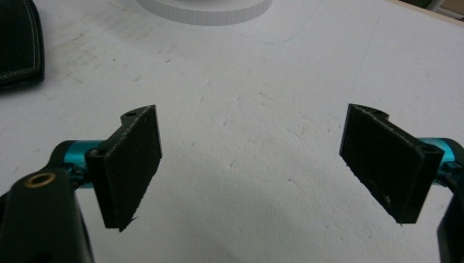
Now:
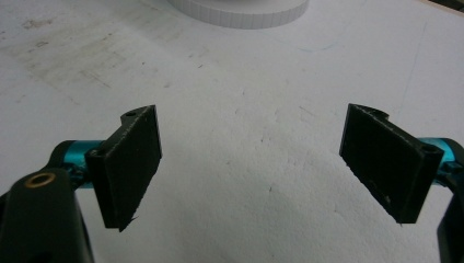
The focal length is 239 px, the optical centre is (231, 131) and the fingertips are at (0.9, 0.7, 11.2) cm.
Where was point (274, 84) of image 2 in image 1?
[237, 74]
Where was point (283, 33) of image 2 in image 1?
[247, 28]
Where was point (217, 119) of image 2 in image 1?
[183, 107]
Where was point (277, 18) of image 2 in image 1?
[240, 14]
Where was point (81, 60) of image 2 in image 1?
[53, 59]
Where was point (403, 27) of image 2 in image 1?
[358, 21]
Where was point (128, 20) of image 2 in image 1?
[99, 20]
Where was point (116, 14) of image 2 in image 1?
[87, 16]
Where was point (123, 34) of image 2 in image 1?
[94, 34]
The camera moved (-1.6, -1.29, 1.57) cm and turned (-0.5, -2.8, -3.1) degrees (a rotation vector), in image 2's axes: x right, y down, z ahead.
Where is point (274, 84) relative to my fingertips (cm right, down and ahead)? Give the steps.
In image 1: (237, 74)
Lens distortion: small
Corrected for the turn = (237, 74) rotated by (0.5, 2.8, 3.1) degrees = (252, 72)
Disparity in x = 252 - 274 = -22 px
Pixels from centre = 252 - 231 = 21 px
Depth = (focal length * move right - pixels from centre * move ahead) / disparity = (239 * (-1.6) - 21 * 1.57) / (-22) = (-382.4 - 32.97) / (-22) = -415.37 / (-22) = 18.9 cm
Right of the camera = (x - centre x) * depth / focal length = (274 - 231) * 18.9 / 239 = 3.4 cm
Down from the camera = (y - centre y) * depth / focal length = (84 - 131) * 18.9 / 239 = -3.7 cm
From the fingertips = (right, down, depth) - fingertips = (3.4, -3.7, 18.9) - (0.9, 0.7, 11.2) = (2.5, -4.4, 7.7) cm
Between the fingers? no
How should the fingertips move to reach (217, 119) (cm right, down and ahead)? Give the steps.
In image 1: (183, 107)
Lens distortion: small
Corrected for the turn = (183, 107) rotated by (0.5, 2.8, 3.1) degrees = (196, 103)
Disparity in x = 196 - 217 = -21 px
Pixels from centre = 196 - 231 = -35 px
Depth = (focal length * move right - pixels from centre * move ahead) / disparity = (239 * (-1.6) - (-35) * 1.57) / (-21) = (-382.4 - (-54.95)) / (-21) = -327.45 / (-21) = 15.6 cm
Right of the camera = (x - centre x) * depth / focal length = (217 - 231) * 15.6 / 239 = -0.9 cm
Down from the camera = (y - centre y) * depth / focal length = (119 - 131) * 15.6 / 239 = -0.8 cm
From the fingertips = (right, down, depth) - fingertips = (-0.9, -0.8, 15.6) - (0.9, 0.7, 11.2) = (-1.8, -1.5, 4.4) cm
Between the fingers? no
